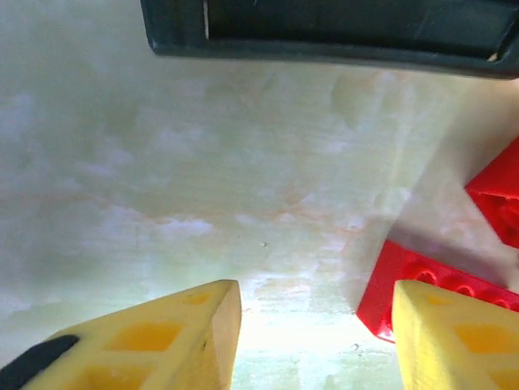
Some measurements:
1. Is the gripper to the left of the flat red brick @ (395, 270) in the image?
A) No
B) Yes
B
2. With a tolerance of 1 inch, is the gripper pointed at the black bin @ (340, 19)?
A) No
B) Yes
A
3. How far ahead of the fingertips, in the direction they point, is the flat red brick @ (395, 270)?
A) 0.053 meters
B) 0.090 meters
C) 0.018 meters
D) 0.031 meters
D
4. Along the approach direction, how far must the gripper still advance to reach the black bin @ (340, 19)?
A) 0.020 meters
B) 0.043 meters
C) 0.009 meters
B
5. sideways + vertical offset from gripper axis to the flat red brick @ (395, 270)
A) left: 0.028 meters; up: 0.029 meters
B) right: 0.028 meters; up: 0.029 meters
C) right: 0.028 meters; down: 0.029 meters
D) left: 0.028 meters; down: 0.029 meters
C
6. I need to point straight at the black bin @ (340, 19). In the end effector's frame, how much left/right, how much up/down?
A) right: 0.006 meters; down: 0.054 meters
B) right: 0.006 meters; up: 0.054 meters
B
